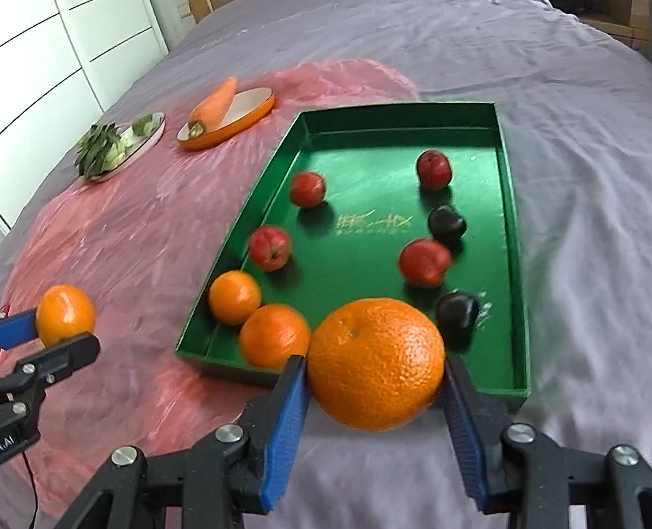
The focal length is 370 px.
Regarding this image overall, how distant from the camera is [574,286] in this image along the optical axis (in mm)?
201

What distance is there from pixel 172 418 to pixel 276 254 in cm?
14.1

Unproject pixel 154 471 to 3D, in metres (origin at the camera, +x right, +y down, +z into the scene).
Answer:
(-0.042, 0.048, 0.069)

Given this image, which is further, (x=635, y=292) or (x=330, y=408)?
(x=635, y=292)

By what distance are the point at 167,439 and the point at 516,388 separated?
0.695 ft

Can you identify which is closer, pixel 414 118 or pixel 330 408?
pixel 330 408

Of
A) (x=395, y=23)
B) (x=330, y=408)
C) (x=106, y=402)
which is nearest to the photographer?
(x=330, y=408)

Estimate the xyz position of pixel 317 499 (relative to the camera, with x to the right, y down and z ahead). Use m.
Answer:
(-0.008, 0.122, 0.162)

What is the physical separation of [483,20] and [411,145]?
620 millimetres

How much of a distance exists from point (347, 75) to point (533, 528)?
537 mm

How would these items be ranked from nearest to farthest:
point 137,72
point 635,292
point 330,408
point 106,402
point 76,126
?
point 330,408
point 635,292
point 106,402
point 76,126
point 137,72

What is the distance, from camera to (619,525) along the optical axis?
3.7 cm

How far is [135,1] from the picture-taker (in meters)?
1.367

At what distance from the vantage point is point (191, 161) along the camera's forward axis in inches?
18.49

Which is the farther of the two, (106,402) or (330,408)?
(106,402)

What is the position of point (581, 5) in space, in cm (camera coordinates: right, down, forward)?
(102.1, -112.0, 95.7)

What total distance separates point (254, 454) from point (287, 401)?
0.85 inches

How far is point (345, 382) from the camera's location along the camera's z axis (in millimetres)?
101

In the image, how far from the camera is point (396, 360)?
99mm

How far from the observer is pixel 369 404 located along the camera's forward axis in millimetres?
98

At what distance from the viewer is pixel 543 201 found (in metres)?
0.257

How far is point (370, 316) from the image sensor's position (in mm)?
109

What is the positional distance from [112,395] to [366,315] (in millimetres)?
249
